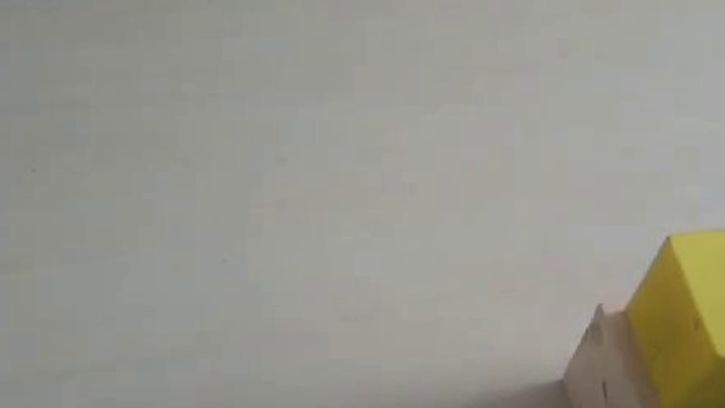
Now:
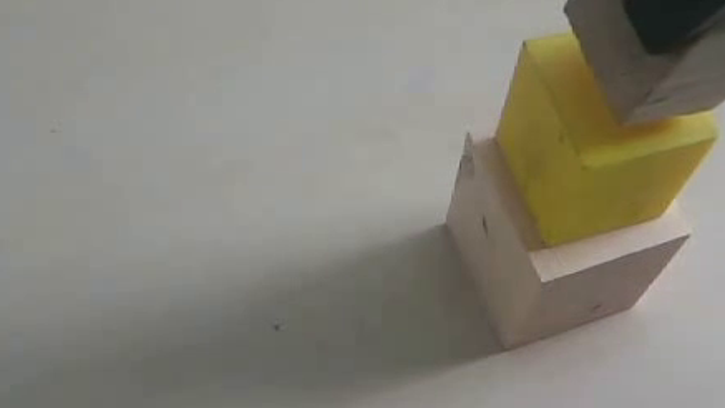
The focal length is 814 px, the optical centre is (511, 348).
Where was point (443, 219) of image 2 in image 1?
[561, 376]
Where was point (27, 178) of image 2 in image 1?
[197, 301]
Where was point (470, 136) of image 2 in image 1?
[601, 308]
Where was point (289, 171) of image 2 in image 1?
[424, 318]
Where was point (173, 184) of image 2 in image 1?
[321, 320]
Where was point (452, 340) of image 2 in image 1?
out of view
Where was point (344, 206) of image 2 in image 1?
[470, 354]
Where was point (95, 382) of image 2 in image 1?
out of view
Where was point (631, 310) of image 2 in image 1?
out of view
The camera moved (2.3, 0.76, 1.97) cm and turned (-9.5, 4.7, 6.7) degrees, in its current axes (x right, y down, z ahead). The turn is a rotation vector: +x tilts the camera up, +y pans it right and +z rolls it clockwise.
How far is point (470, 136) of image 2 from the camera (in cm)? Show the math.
In image 1: (601, 308)
Lens distortion: small
Without the rotation = (601, 308) rotated by (9.5, -4.7, -6.7) degrees = (522, 165)
Shift in x = 522 − 470 = 52 px
Pixels from centre = 522 − 511 = 11 px
Depth = (focal length × move right − pixels from centre × move ahead) / shift = (814 × 2.3 − 11 × 1.97) / 52 = (1872.2 − 21.67) / 52 = 1850.53 / 52 = 35.6 cm
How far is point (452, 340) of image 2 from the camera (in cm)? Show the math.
In image 1: out of view, so can't triangulate
Depth ≈ 40.8 cm
